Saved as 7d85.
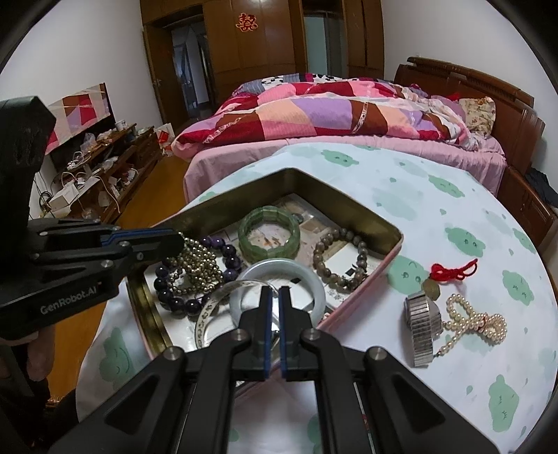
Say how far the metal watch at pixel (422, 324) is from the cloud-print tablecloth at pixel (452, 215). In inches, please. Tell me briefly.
They're about 7.7 in apart.
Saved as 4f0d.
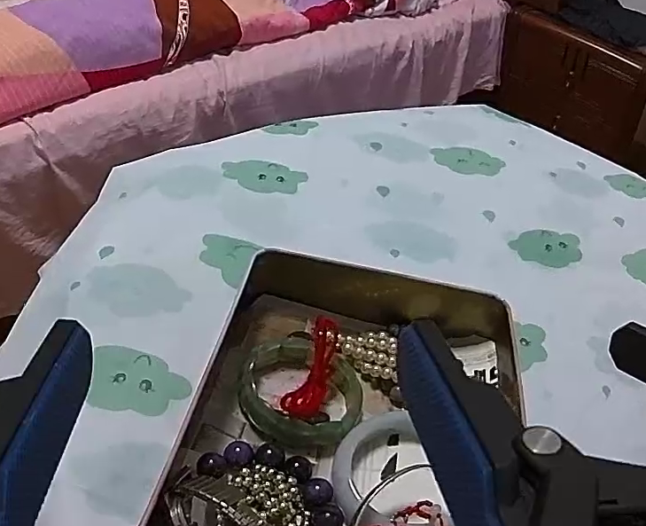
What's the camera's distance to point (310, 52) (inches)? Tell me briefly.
It's roughly 42.8 in from the lens.
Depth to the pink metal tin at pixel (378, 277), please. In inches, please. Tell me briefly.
About 12.0 in from the camera.
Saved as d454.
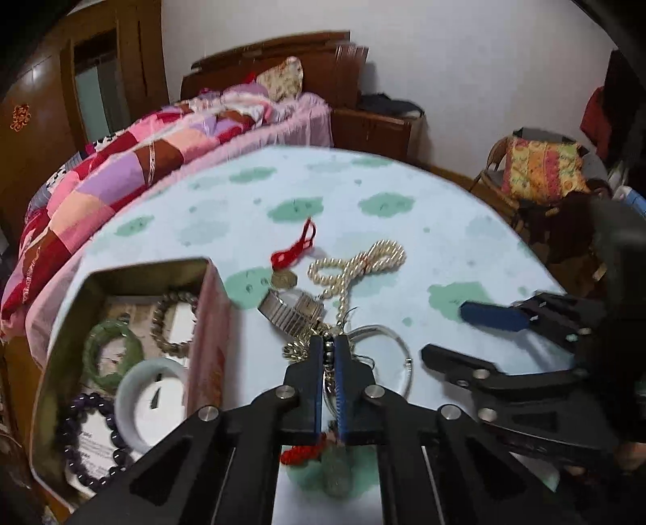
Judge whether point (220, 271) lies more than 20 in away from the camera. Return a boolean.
False
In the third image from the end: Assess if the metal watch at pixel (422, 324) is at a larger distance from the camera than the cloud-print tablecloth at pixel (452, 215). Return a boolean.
False
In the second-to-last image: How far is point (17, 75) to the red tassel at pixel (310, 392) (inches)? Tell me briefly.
approx 28.4 in
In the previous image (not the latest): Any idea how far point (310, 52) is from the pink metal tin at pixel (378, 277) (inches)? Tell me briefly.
That's roughly 35.5 in.
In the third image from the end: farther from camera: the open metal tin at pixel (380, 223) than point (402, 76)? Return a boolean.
False
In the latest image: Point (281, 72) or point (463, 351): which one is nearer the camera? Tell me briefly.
Point (463, 351) is in front.
